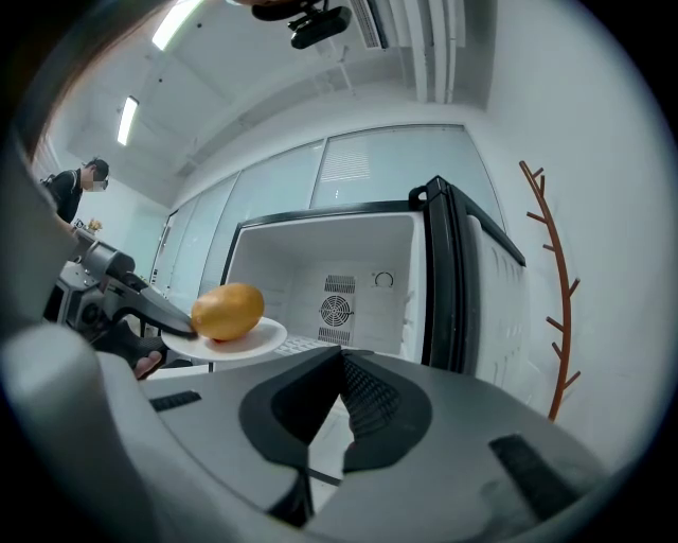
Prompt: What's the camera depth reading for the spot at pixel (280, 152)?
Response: About 1233 mm from the camera.

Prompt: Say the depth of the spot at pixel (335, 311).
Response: About 404 mm from the camera.

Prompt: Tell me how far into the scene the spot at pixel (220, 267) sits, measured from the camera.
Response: Depth: 1115 mm.

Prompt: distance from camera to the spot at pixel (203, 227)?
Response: The depth is 1435 mm.

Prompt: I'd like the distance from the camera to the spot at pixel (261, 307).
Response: About 185 mm from the camera.

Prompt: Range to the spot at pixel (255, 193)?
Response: The depth is 1194 mm.

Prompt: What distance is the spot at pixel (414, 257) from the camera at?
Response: I'd estimate 206 mm.

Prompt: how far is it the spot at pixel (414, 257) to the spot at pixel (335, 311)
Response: I get 260 mm.

